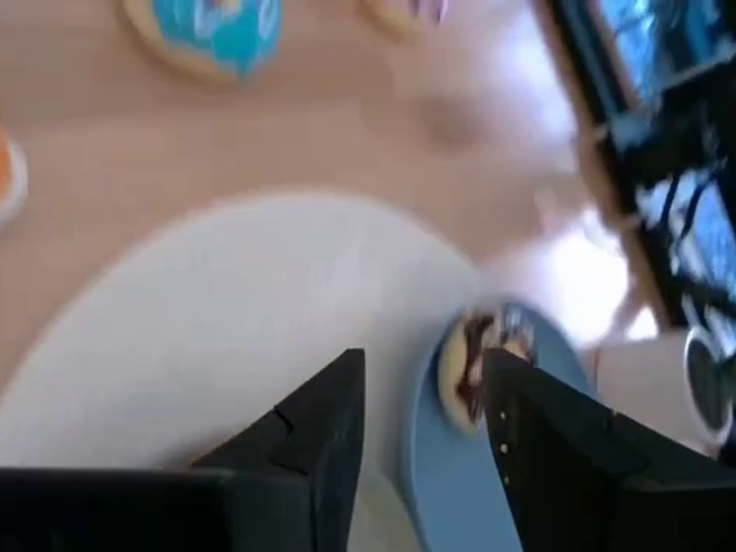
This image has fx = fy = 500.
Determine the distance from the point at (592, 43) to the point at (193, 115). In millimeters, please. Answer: approximately 543 millimeters
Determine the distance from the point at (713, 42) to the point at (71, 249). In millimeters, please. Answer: approximately 912 millimeters
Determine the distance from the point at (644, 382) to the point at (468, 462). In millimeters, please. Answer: approximately 199 millimeters
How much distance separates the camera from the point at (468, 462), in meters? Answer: approximately 0.319 meters
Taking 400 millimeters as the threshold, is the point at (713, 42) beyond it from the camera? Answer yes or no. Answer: yes
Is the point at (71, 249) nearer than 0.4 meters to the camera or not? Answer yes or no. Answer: yes
